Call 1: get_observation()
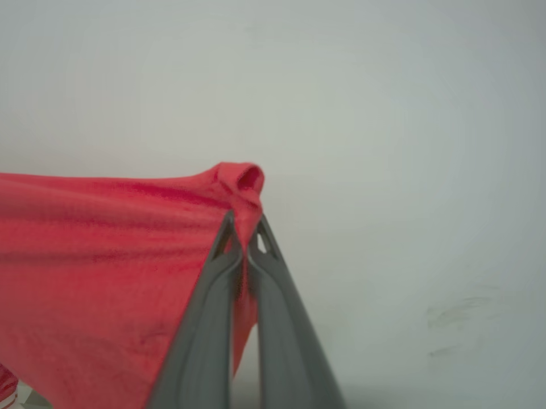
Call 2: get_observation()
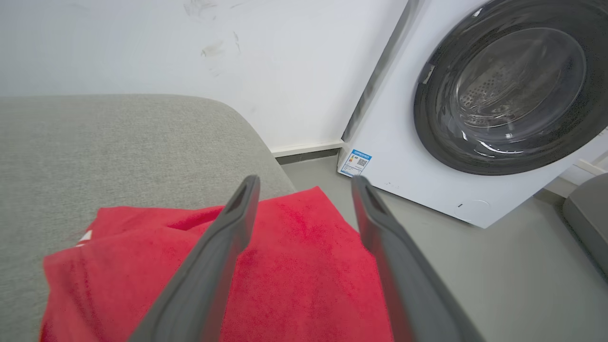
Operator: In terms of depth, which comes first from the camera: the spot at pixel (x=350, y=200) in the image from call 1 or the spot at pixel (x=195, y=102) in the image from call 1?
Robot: The spot at pixel (x=195, y=102) in the image from call 1, by the look of it.
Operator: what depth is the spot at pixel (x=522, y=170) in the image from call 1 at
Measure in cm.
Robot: The camera is 32.9 cm from the spot at pixel (x=522, y=170) in the image from call 1.
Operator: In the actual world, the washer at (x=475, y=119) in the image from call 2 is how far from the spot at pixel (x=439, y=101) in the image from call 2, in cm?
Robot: Close to 13.2 cm.
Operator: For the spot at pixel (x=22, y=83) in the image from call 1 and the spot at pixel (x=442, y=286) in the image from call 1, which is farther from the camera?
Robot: The spot at pixel (x=442, y=286) in the image from call 1 is further away.
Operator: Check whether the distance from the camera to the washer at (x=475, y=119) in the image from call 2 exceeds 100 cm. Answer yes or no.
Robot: No.
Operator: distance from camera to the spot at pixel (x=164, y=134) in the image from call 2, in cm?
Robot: About 26.8 cm from the camera.
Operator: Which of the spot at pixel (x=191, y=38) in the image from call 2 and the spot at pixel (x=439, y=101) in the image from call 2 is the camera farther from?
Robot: The spot at pixel (x=439, y=101) in the image from call 2.
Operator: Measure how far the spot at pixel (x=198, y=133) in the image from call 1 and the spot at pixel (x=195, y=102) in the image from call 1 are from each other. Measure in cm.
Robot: ~3.0 cm
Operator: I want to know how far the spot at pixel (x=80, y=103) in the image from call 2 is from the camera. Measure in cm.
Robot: Its depth is about 26.6 cm.
